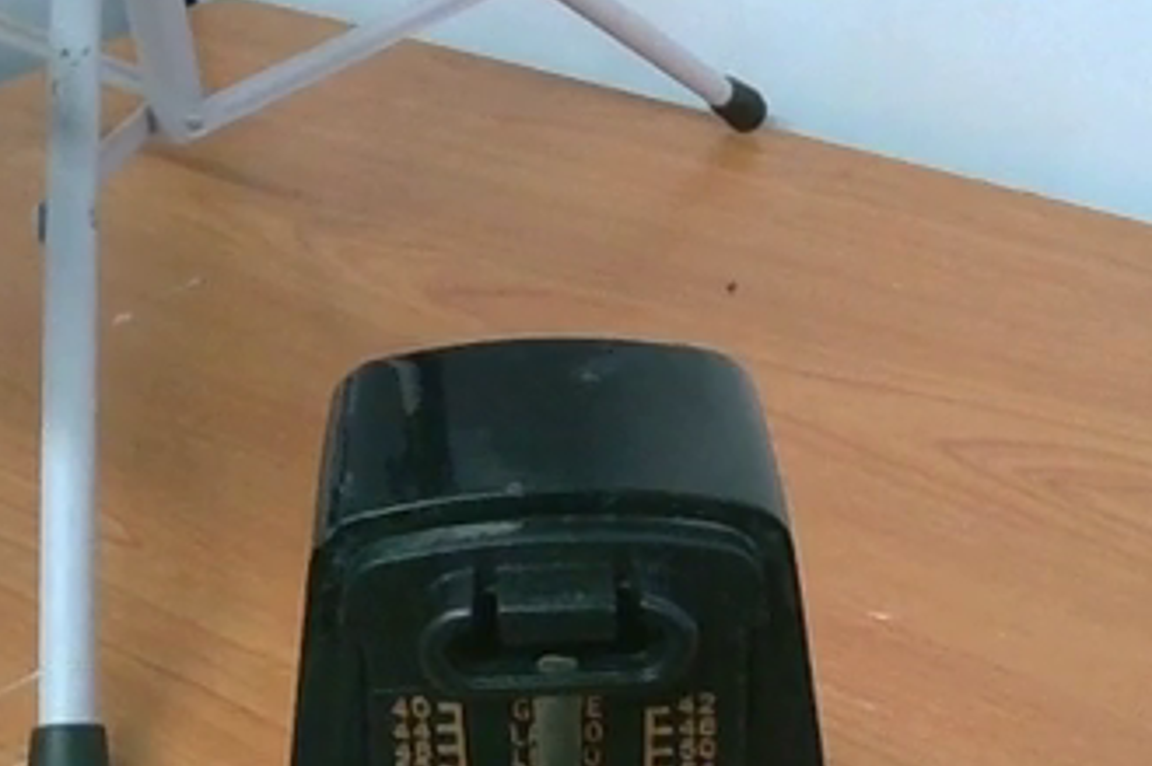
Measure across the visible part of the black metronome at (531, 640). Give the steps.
Real size ≈ 4.0 cm
Edges: (304, 667), (801, 610)
Apparent size = √((801 − 304)² + (667 − 610)²) = 500 px
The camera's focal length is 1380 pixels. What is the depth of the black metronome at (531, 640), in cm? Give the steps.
Distance from the camera = focal length × real size / apparent size = 1380 × 4.0 / 500 = 11.0 cm
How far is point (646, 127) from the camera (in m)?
0.645
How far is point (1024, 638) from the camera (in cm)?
37.9
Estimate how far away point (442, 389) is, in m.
0.117
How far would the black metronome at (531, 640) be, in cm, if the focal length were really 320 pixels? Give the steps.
Distance from the camera = focal length × real size / apparent size = 320 × 4.0 / 500 = 2.6 cm
